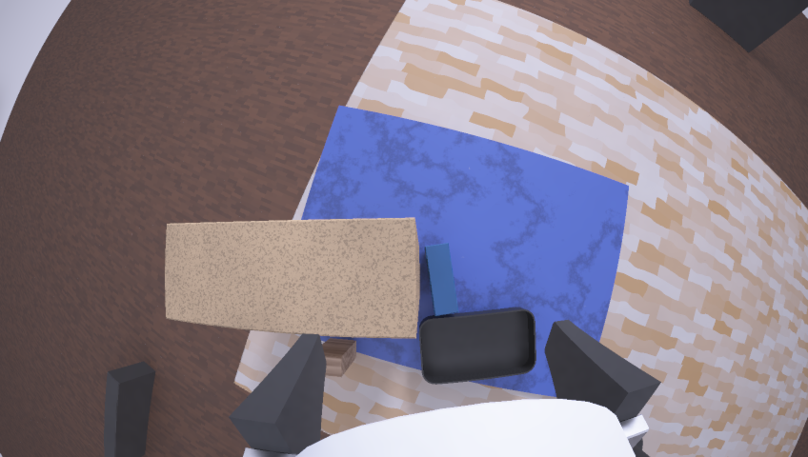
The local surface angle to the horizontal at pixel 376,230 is 0 deg.
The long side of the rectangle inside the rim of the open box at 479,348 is 5 in.
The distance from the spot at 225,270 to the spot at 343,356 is 7 in.
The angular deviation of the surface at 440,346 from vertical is 90 deg.
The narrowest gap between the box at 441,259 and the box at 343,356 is 4 in.
